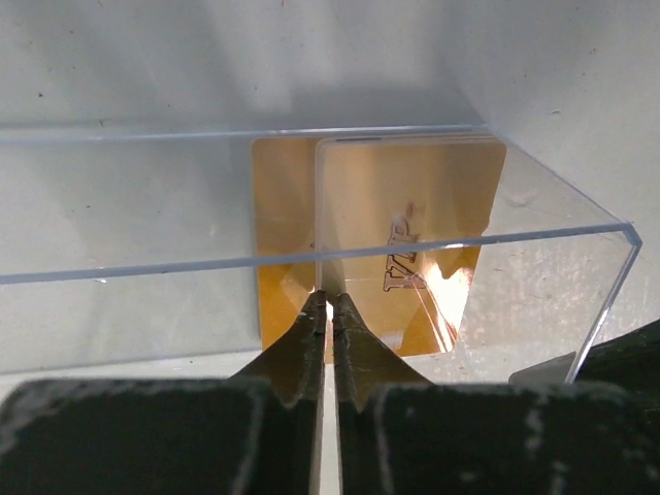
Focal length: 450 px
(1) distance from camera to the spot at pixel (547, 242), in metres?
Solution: Maybe 0.17 metres.
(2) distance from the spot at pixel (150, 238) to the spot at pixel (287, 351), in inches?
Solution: They're about 3 inches apart.
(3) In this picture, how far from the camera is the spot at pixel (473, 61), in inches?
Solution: 5 inches from the camera.
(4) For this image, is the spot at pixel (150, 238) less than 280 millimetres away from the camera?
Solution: Yes.
